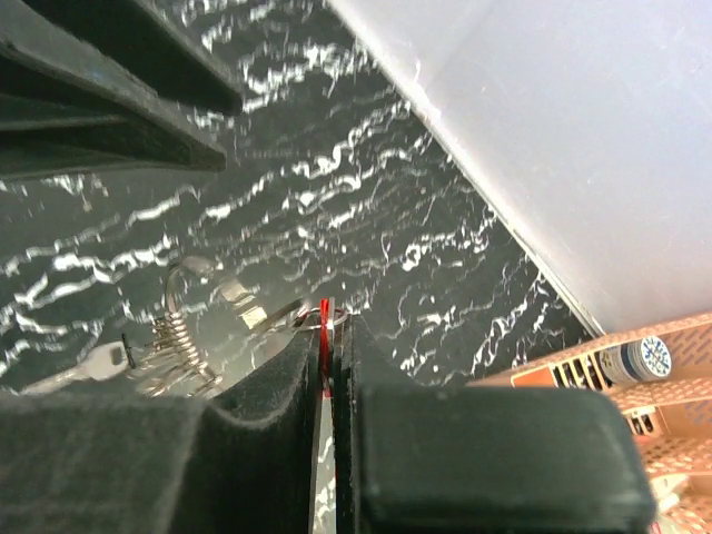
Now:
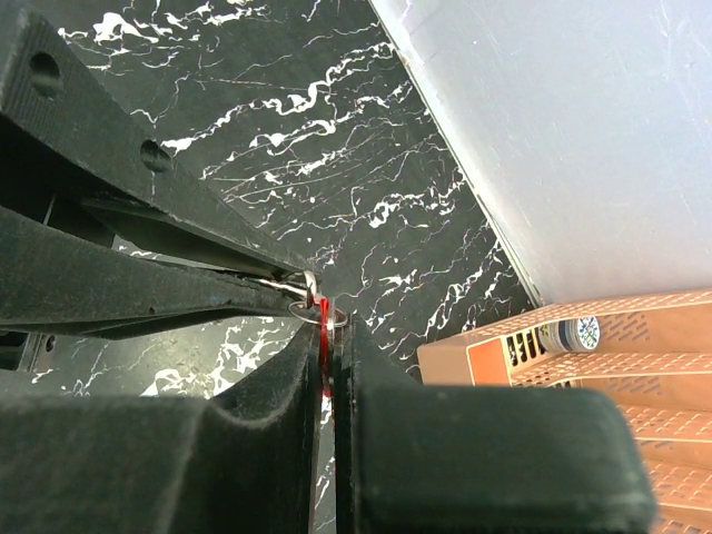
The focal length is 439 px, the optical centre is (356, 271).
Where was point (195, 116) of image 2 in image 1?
[232, 188]
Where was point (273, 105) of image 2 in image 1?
[301, 170]
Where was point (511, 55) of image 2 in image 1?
[519, 93]
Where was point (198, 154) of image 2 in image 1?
[237, 220]
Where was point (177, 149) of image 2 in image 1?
[218, 217]
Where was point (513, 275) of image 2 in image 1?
[563, 306]
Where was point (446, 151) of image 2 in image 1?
[473, 192]
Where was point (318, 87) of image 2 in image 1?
[342, 150]
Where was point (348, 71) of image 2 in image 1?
[369, 133]
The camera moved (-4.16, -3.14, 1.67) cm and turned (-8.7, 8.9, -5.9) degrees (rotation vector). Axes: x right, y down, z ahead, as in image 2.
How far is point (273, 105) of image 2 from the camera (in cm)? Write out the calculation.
Same point in image 1: (301, 170)
Lens distortion: small
With the camera's turn undone = (301, 170) rotated by (8.7, -8.9, 5.9) degrees = (240, 83)
Shift in x = 240 - 273 = -33 px
Pixels from centre = 240 - 356 = -116 px
Depth = (focal length * move right - pixels from centre * move ahead) / shift = (439 * (-4.16) - (-116) * 1.67) / (-33) = (-1826.24 - (-193.72)) / (-33) = -1632.52 / (-33) = 49.5 cm
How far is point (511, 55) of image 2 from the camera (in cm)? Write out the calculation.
Same point in image 1: (519, 93)
Lens distortion: small
With the camera's turn undone = (519, 93) rotated by (8.7, -8.9, 5.9) degrees = (475, 36)
Shift in x = 475 - 511 = -36 px
Pixels from centre = 475 - 356 = 119 px
Depth = (focal length * move right - pixels from centre * move ahead) / shift = (439 * (-4.16) - 119 * 1.67) / (-36) = (-1826.24 - 198.73) / (-36) = -2024.97 / (-36) = 56.2 cm
